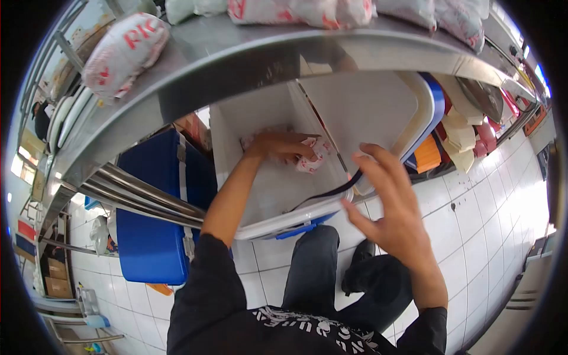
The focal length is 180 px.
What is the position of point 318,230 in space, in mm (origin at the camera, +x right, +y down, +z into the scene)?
(116, 158, 568)

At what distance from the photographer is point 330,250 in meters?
0.543

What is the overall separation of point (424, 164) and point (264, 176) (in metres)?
0.737

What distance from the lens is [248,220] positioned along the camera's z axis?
2.176 feet

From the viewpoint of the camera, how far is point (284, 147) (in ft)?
1.196

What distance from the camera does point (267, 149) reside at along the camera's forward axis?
14.33 inches

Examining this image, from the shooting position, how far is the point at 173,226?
0.418m

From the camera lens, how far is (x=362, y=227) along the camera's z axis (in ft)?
0.649

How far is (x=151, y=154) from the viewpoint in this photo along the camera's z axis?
0.426 m

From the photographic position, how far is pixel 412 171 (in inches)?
27.31

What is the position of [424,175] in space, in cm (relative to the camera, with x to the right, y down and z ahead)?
(73.7, -3.1, 73.7)

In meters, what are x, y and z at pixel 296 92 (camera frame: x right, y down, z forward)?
(0.045, -0.300, 0.555)

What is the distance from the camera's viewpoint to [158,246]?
1.299 ft
